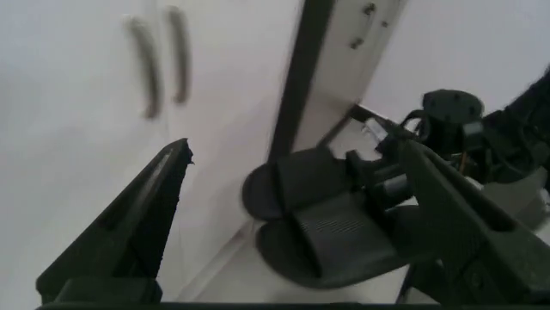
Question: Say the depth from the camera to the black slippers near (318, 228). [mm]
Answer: 325 mm

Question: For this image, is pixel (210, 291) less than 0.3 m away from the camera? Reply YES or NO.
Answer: NO

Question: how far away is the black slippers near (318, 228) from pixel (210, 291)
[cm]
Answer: 55.0 cm

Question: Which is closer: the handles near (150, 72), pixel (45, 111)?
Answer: pixel (45, 111)

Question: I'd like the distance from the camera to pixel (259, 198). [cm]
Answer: 37.5 cm

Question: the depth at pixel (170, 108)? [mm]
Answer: 266 mm

